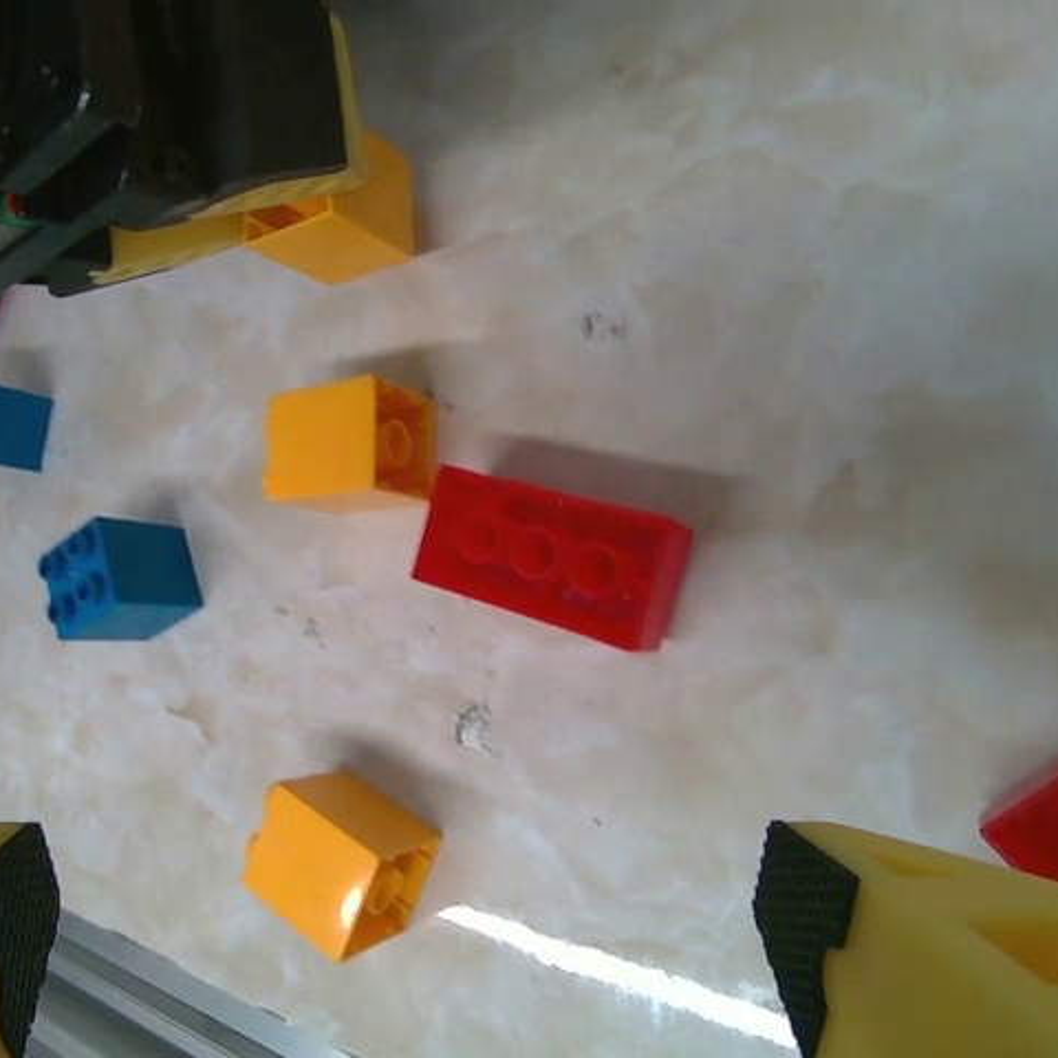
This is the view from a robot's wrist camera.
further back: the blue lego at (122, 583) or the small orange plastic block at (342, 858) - The blue lego.
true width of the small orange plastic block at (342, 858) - 5.0 cm.
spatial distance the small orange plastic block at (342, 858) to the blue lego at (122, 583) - 11.5 cm.
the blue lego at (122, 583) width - 5.0 cm.
